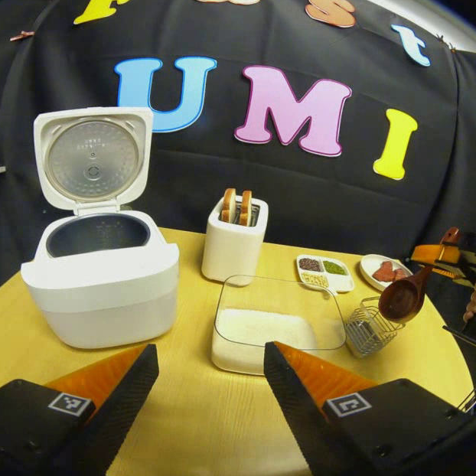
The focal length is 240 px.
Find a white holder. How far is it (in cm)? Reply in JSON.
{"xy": [232, 246], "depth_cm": 49.4}
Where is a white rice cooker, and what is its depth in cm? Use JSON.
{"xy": [102, 268], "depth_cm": 27.7}
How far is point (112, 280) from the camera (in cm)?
27.1
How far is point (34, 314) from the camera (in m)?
0.389
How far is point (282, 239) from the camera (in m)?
0.793
